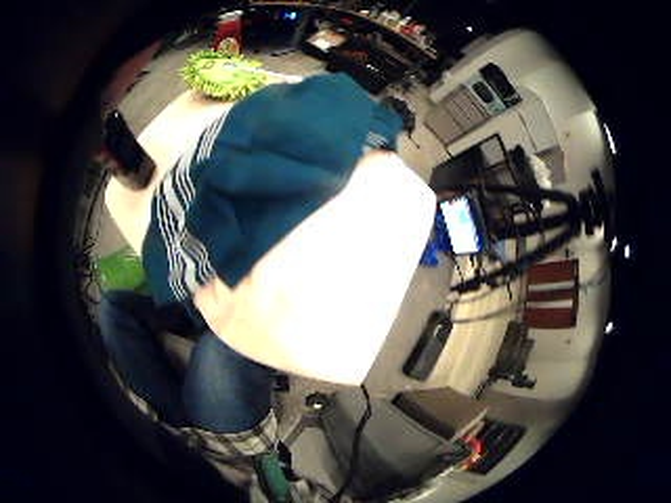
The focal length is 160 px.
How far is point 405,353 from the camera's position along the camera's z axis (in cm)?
24.3
